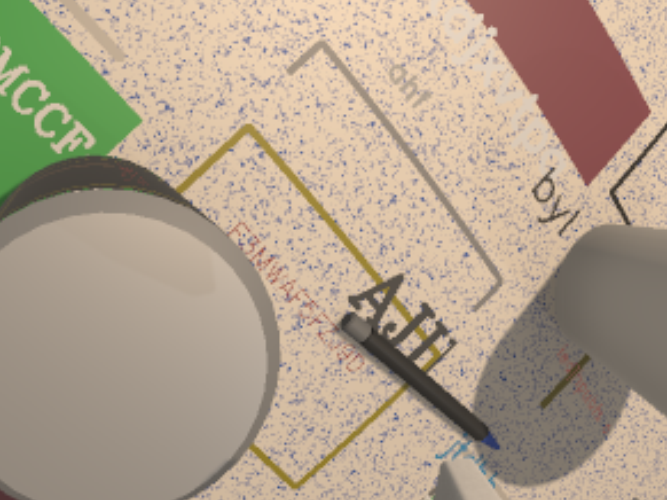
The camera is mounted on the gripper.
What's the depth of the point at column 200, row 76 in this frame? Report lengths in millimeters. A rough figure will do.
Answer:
234
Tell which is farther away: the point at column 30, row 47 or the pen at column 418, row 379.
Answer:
pen at column 418, row 379
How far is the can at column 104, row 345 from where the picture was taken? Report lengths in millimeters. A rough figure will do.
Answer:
131
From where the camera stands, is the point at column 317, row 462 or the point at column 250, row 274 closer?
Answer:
point at column 250, row 274
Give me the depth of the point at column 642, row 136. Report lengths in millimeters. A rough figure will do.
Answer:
308
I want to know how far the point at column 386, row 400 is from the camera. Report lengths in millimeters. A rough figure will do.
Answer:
286
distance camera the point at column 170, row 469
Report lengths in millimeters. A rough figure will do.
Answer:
141
